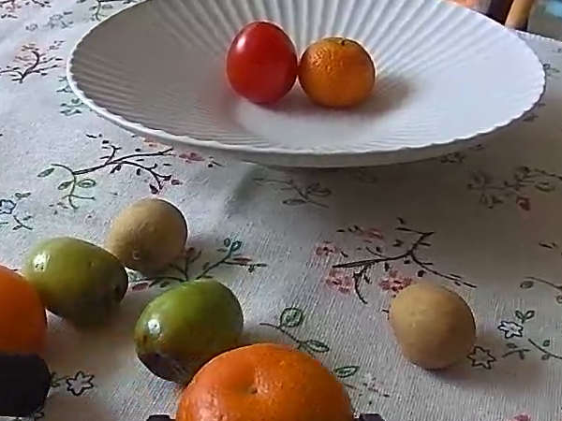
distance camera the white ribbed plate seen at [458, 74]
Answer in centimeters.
Roughly 31.0 centimeters.

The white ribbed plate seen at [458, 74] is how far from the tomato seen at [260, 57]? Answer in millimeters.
Roughly 93 millimeters.

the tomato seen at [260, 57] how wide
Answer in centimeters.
Roughly 3.4 centimeters.

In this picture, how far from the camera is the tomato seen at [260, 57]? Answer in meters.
Roughly 0.306 meters.

